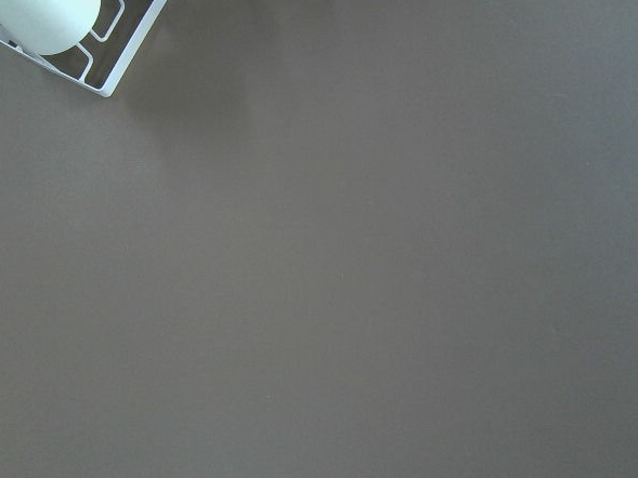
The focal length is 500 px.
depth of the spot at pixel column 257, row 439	0.399 meters
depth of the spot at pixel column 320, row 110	0.439 meters
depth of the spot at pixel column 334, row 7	0.454 meters
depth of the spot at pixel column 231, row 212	0.434 meters
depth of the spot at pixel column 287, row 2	0.461 meters
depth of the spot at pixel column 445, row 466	0.376 meters
